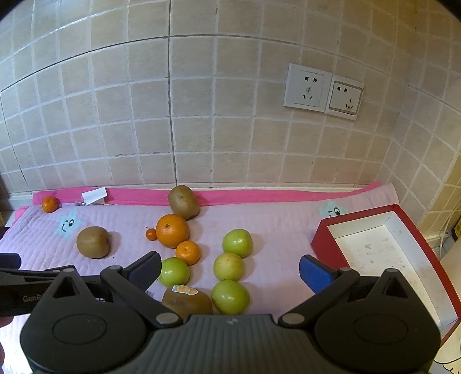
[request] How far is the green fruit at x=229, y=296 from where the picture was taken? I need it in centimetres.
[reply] 28.4 cm
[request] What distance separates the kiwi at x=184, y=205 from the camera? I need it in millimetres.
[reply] 400 mm
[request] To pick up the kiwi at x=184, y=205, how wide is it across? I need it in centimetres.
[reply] 5.3 cm
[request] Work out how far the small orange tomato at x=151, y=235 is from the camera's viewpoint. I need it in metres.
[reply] 0.369 m
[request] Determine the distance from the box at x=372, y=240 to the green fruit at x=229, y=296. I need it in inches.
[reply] 13.2 in
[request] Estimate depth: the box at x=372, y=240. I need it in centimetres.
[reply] 39.3 cm
